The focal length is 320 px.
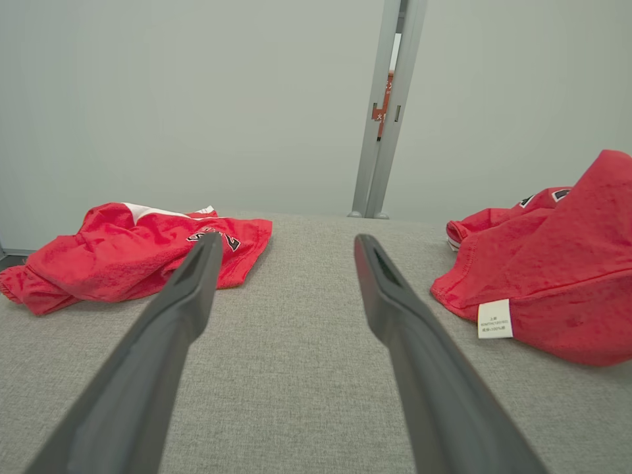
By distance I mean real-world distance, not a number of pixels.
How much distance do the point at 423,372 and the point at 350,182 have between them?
29.39 inches

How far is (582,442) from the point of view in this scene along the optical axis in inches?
8.94

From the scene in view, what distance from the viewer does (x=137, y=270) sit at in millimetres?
271

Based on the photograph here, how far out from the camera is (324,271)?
352mm

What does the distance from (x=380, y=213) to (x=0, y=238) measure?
1033mm

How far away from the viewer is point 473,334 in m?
0.296

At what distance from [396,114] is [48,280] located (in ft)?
2.281

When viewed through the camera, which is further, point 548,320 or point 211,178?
point 211,178

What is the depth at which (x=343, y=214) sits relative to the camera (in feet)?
2.734

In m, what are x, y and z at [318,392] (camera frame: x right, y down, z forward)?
(0.001, 0.111, 0.233)

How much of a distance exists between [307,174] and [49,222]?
69.2cm

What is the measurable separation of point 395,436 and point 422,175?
0.672 metres

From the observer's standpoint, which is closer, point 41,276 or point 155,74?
point 41,276

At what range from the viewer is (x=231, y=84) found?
2.172 feet

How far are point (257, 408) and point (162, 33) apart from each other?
70.8 cm

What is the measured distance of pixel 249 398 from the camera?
22.2cm

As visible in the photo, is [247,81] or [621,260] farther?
[247,81]

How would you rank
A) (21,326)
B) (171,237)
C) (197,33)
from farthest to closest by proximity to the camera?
1. (197,33)
2. (171,237)
3. (21,326)

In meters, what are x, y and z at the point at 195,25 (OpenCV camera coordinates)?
(-0.240, -0.426, 0.603)

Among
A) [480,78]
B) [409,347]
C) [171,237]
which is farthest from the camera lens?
[480,78]

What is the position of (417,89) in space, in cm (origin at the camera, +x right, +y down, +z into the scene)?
(21.4, -31.5, 70.0)

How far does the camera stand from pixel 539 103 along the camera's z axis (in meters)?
0.735

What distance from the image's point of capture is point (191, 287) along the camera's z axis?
79mm
